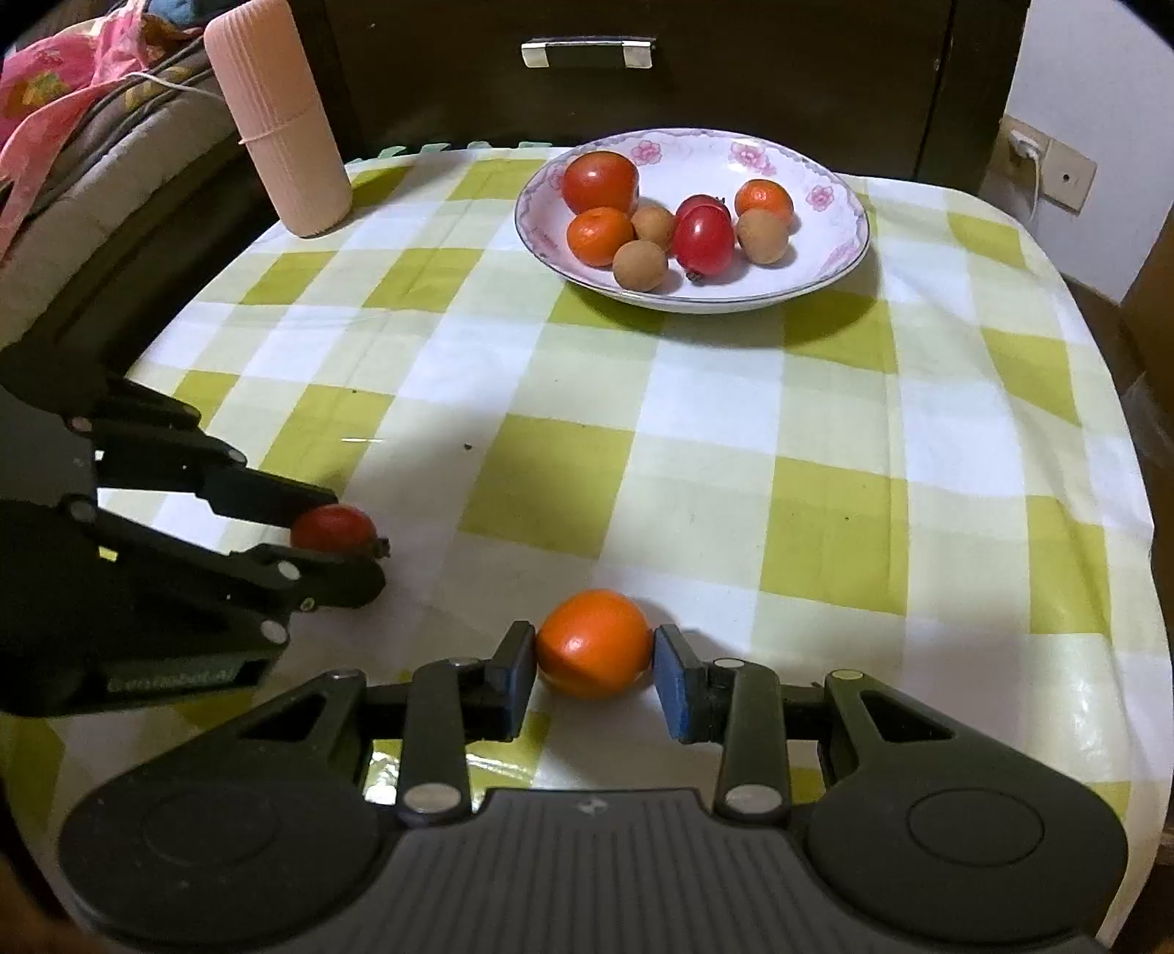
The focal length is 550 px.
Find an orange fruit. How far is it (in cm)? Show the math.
Position in the image: (596, 637)
Opposite edges: (543, 673), (644, 619)
Size in the image = √((644 - 543)² + (673 - 619)²) = 115 px
Real size ≈ 3.0 cm
Depth = focal length · real size / size in the image = 550 · 3.0 / 115 = 14.3 cm
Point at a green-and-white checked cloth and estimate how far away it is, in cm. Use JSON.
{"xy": [890, 475], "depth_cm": 19.4}
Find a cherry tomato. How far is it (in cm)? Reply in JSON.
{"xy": [596, 180], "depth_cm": 24.4}
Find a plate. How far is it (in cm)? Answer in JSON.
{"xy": [679, 164], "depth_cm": 29.1}
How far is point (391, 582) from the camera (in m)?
0.194
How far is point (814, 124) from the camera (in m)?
0.271
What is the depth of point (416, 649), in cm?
18.0
